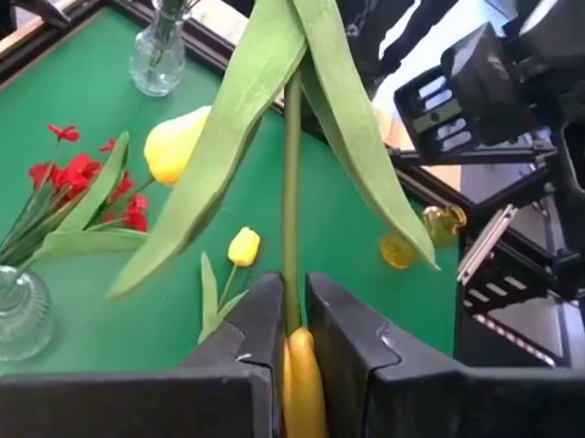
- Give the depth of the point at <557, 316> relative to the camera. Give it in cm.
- About 233.5 cm.
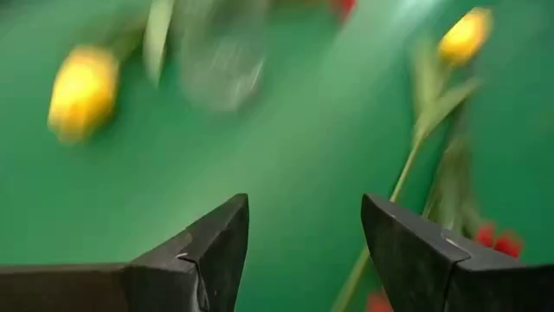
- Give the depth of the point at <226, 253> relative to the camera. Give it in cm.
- About 7.4 cm.
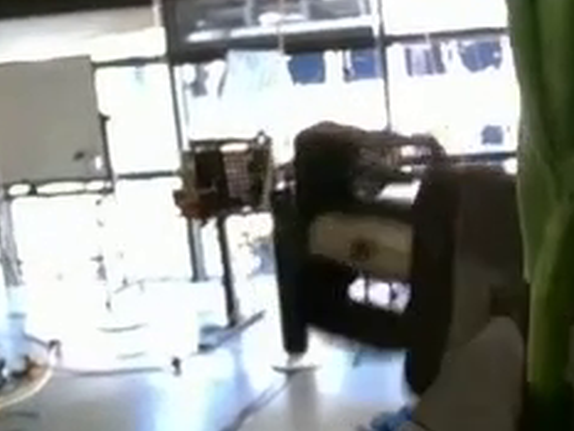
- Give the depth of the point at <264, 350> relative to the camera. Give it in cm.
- About 441.8 cm.
